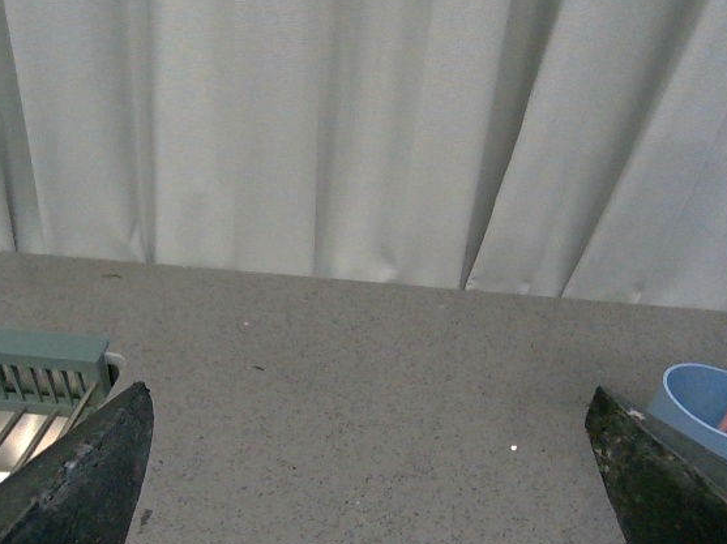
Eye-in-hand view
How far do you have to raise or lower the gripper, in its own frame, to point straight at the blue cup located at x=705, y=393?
down: 7.5 inches
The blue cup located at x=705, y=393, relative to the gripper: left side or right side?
right
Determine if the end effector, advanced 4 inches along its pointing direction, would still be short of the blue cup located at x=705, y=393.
yes
